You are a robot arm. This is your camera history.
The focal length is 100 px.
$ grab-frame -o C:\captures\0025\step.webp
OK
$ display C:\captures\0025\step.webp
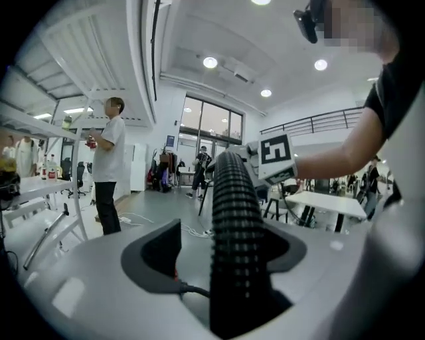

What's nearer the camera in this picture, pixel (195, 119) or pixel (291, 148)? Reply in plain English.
Of pixel (195, 119) and pixel (291, 148), nearest the camera position is pixel (291, 148).
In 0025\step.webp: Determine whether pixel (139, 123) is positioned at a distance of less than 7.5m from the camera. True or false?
true
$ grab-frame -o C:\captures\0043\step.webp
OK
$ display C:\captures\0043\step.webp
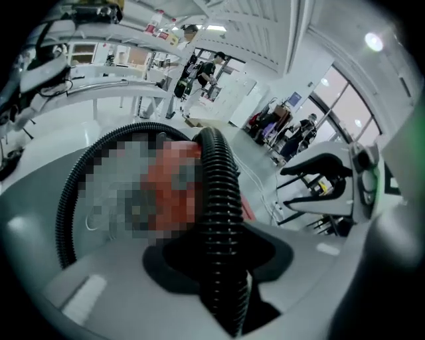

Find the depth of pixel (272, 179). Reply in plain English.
Relative to the camera, pixel (272, 179) sits at a depth of 1.56m.
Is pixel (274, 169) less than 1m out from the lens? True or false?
false
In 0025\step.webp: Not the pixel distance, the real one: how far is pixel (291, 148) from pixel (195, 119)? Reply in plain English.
The distance from pixel (291, 148) to pixel (195, 119) is 5.03m.
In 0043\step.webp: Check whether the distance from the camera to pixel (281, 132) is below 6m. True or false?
true
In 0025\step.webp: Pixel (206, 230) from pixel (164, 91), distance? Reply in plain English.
The straight-line distance between pixel (206, 230) and pixel (164, 91) is 5.36m.
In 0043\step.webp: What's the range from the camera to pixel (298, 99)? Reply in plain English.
From where the picture was taken, pixel (298, 99) is about 2.30m away.
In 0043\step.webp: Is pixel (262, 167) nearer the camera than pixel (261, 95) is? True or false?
true
